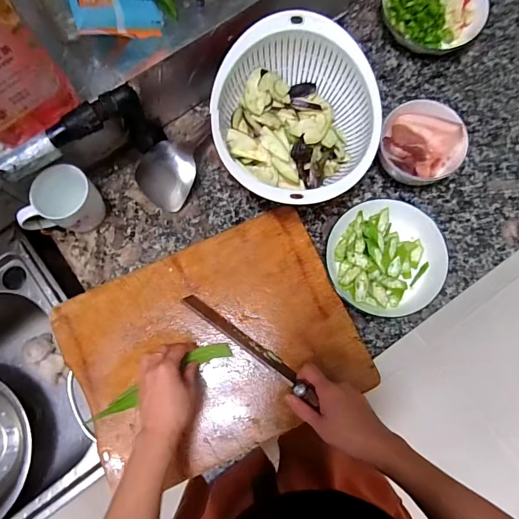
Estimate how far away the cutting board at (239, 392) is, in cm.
54.3
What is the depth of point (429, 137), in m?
0.53
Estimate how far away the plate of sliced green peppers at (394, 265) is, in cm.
55.6
